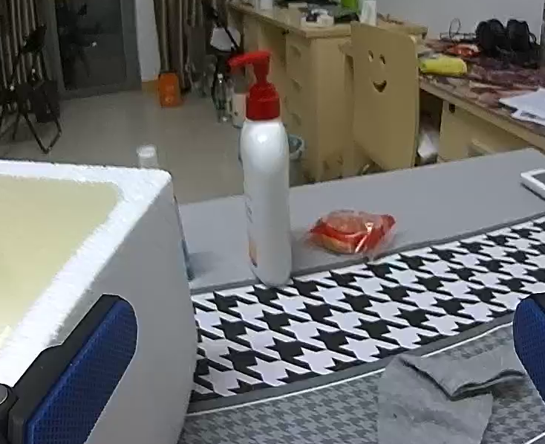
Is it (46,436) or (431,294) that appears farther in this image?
(431,294)

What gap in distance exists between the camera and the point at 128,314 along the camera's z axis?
0.365 feet

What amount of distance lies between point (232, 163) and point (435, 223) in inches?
78.18

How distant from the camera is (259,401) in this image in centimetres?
30.6

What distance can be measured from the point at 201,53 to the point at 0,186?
330.9 centimetres

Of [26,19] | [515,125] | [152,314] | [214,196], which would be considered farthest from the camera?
[26,19]

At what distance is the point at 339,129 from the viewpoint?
6.330 feet

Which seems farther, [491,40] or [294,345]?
[491,40]

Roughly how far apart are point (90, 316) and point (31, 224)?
7.80 inches

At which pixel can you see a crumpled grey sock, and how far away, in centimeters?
(431,427), 25.8 centimeters

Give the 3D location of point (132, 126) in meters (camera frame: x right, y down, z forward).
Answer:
(-0.957, -0.618, 2.954)

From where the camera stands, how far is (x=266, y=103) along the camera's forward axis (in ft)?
1.141

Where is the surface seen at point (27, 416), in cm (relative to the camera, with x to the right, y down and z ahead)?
(-4.5, 3.6, 7.0)

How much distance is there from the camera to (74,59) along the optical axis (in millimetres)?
3499

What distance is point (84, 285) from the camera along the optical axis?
6.46 inches

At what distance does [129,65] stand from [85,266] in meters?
3.881

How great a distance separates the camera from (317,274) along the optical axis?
1.389 feet

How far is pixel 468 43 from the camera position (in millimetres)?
1319
